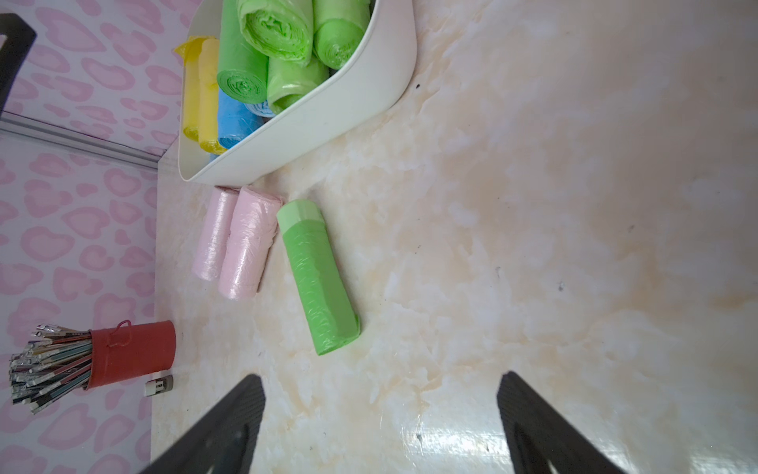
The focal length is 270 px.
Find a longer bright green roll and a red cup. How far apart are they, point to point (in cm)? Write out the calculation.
Longer bright green roll: pixel (317, 274), depth: about 25.8 cm
Red cup: pixel (132, 353), depth: about 47.3 cm
Gap in the image plane: about 41.0 cm
Depth gap = 47.3 - 25.8 = 21.5 cm
Total distance = sqrt(gap in the image plane^2 + depth gap^2) = sqrt(41.0^2 + 21.5^2) = 46.3 cm
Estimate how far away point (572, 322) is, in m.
0.168
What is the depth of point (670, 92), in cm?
15.2
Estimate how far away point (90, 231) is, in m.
0.626
